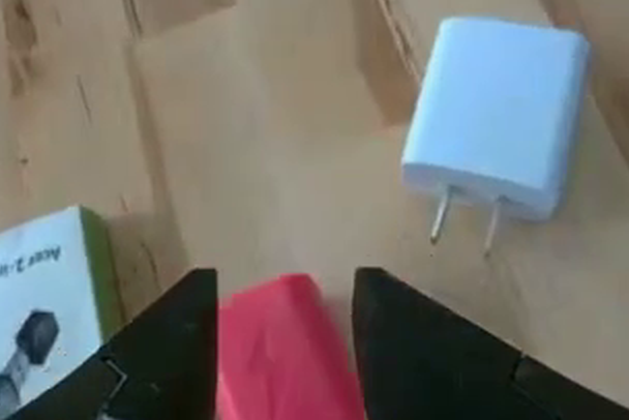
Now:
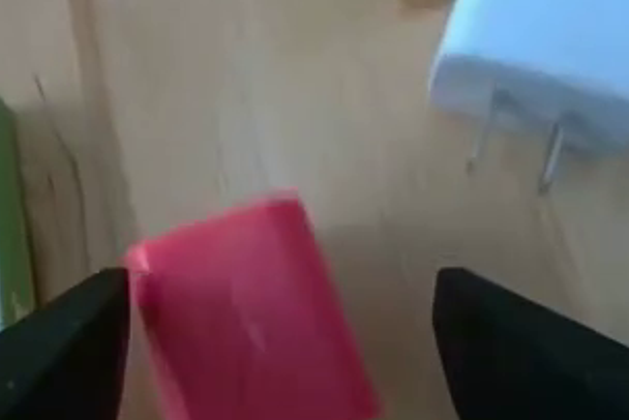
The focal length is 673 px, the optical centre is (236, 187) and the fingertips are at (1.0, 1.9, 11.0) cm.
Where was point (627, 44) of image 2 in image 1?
[531, 147]
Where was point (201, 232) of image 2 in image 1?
[240, 302]
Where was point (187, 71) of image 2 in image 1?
[229, 182]
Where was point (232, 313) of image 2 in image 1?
[265, 356]
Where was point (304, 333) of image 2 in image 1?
[314, 371]
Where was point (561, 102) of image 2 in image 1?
[494, 190]
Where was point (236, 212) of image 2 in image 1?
[262, 286]
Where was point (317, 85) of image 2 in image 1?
[323, 185]
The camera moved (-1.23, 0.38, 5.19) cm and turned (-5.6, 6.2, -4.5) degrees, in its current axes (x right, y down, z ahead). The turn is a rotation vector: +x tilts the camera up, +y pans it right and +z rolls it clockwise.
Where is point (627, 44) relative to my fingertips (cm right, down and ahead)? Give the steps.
Same point in image 1: (531, 147)
Lens distortion: small
With the camera's turn undone = (531, 147) rotated by (5.6, -6.2, 4.5) degrees = (455, 103)
Parallax in x = 455 - 627 = -172 px
Pixels from centre = 455 - 236 = 219 px
Depth = (focal length * move right - pixels from centre * move ahead) / parallax = (673 * (-1.23) - 219 * 5.19) / (-172) = (-827.79 - 1136.61) / (-172) = -1964.4 / (-172) = 11.4 cm
Right of the camera = (x - centre x) * depth / focal length = (627 - 236) * 11.4 / 673 = 6.6 cm
Down from the camera = (y - centre y) * depth / focal length = (44 - 187) * 11.4 / 673 = -2.4 cm
From the fingertips = (right, down, depth) - fingertips = (6.6, -2.4, 11.4) - (1.0, 1.9, 11.0) = (5.6, -4.3, 0.4) cm
Would closing now pinch that exact spot? no
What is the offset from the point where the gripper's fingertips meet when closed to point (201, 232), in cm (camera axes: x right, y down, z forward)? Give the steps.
Same point in image 1: (240, 302)
Lens distortion: small
With the camera's turn undone = (240, 302) rotated by (5.6, -6.2, 4.5) degrees = (161, 233)
Parallax in x = 161 - 201 = -40 px
Pixels from centre = 161 - 236 = -75 px
Depth = (focal length * move right - pixels from centre * move ahead) / parallax = (673 * (-1.23) - (-75) * 5.19) / (-40) = (-827.79 - (-389.25)) / (-40) = -438.54 / (-40) = 11.0 cm
Right of the camera = (x - centre x) * depth / focal length = (201 - 236) * 11.0 / 673 = -0.6 cm
Down from the camera = (y - centre y) * depth / focal length = (232 - 187) * 11.0 / 673 = 0.7 cm
From the fingertips = (right, down, depth) - fingertips = (-0.6, 0.7, 11.0) - (1.0, 1.9, 11.0) = (-1.6, -1.2, 0.0) cm
Would closing now pinch that exact spot? maybe
